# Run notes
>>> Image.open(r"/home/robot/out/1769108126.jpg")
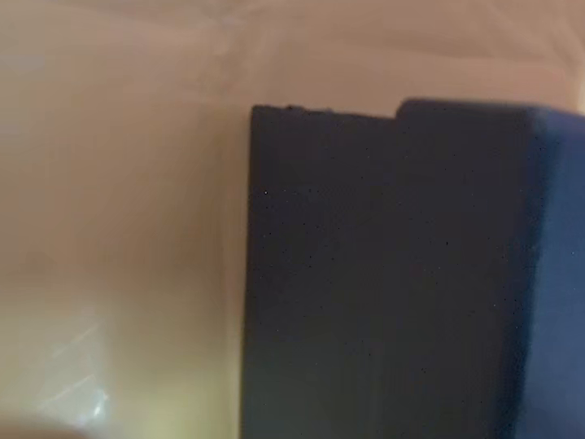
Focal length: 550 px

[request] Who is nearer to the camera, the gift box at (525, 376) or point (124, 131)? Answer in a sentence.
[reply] Out of the gift box at (525, 376) and point (124, 131), closest to the camera is the gift box at (525, 376).
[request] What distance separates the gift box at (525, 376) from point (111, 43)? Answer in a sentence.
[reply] A string stretched from the gift box at (525, 376) to point (111, 43) would measure 8.7 cm.
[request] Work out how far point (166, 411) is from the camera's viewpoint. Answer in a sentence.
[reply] From where the picture was taken, point (166, 411) is about 12.3 cm away.
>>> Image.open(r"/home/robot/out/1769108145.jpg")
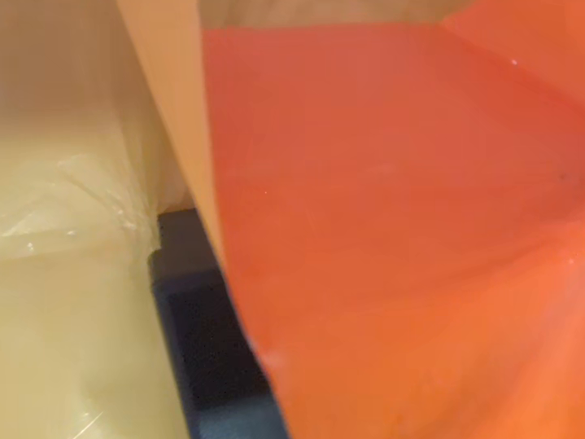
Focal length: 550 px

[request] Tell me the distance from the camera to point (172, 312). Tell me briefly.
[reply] The z-distance from the camera to point (172, 312) is 11.1 cm.
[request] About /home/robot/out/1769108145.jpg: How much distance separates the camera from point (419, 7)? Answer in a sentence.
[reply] From the look of it, point (419, 7) is 18.6 cm from the camera.
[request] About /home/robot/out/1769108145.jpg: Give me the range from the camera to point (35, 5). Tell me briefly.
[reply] The camera sees point (35, 5) at a depth of 16.6 cm.
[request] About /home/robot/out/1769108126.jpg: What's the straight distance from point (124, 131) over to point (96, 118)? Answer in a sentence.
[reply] The actual distance between point (124, 131) and point (96, 118) is close to 0.5 cm.
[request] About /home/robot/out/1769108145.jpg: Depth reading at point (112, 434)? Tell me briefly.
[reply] The range from the camera to point (112, 434) is 19.1 cm.
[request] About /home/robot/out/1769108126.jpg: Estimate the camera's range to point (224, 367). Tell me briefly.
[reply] The distance between the lens and point (224, 367) is 12.7 cm.
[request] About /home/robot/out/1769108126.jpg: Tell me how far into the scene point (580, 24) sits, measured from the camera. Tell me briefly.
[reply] The distance between the lens and point (580, 24) is 16.6 cm.
